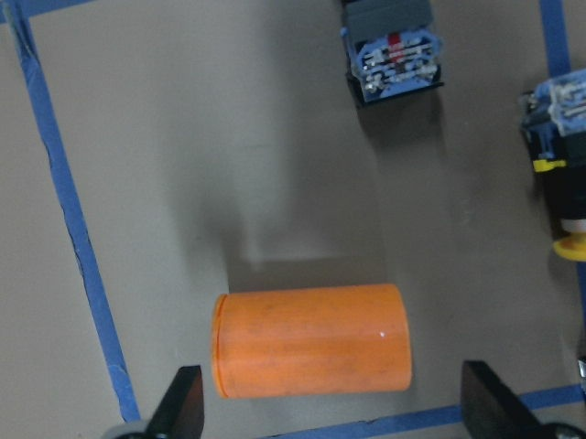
Determine the length of the plain orange cylinder.
=> ~7.9 cm.
For a 2 cm opening, is the plain orange cylinder narrow enough?
=> No.
